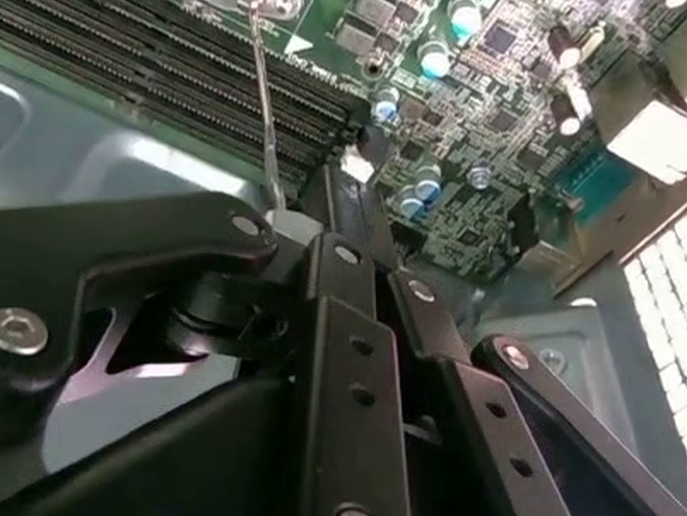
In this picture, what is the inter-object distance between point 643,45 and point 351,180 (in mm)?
100

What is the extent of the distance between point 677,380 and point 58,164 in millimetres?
178

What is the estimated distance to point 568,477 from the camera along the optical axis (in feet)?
0.357

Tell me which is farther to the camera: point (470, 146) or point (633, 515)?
point (470, 146)

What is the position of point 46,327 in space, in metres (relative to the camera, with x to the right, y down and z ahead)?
(-0.033, 0.008, 0.073)

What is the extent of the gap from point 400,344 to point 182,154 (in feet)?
0.459

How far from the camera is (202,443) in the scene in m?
0.076

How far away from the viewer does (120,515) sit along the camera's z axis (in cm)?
6.3

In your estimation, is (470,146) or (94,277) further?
(470,146)

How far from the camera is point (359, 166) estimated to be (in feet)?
0.682

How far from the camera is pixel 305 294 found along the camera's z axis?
10.7 centimetres

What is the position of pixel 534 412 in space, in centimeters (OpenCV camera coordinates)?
(3.1, 2.5, 11.4)

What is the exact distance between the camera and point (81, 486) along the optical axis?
0.208 ft

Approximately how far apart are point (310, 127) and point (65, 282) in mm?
143

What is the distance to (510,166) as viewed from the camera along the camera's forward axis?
225 mm

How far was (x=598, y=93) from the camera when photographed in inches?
7.96

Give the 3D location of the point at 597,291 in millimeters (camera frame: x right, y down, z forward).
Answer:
(75, 10, 207)

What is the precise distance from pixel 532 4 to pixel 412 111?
4.5cm

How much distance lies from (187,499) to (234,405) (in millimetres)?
17

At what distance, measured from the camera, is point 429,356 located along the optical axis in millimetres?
109

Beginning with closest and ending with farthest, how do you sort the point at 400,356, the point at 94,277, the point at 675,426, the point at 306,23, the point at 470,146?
the point at 94,277
the point at 400,356
the point at 675,426
the point at 306,23
the point at 470,146

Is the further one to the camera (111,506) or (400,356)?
(400,356)

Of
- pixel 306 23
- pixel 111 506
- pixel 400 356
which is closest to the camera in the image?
pixel 111 506
